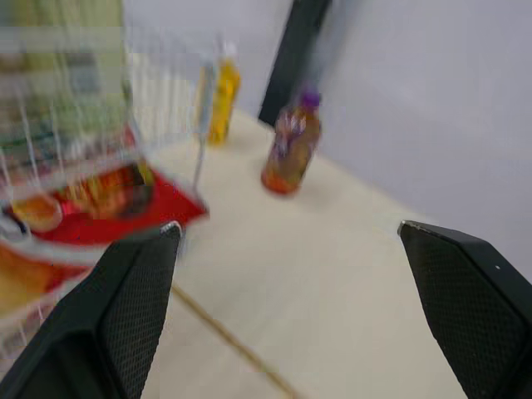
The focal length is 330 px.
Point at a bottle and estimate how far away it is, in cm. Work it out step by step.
Location: (298, 126)
Endpoints: (275, 134), (314, 149)
Apparent size = sqrt((314 - 275)^2 + (149 - 134)^2) = 42 px
Actual size: about 5.7 cm
Distance = focal length * actual size / apparent size = 330 * 5.7 / 42 = 44.8 cm
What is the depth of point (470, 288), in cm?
6.9
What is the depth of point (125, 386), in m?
0.064
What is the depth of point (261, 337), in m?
0.296
